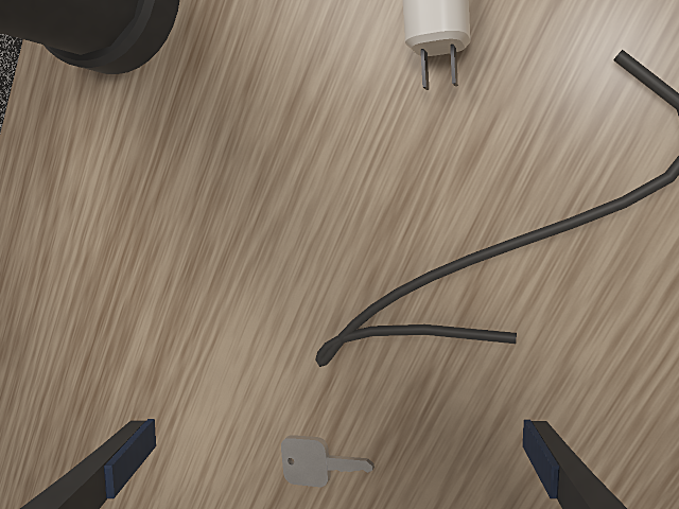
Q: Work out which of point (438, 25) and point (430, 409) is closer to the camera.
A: Point (438, 25).
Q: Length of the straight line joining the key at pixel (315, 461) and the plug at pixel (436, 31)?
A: Around 219 mm.
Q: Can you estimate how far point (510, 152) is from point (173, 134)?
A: Around 180 mm.
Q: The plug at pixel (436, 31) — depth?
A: Around 207 mm.
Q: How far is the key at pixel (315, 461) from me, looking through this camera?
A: Around 280 mm.
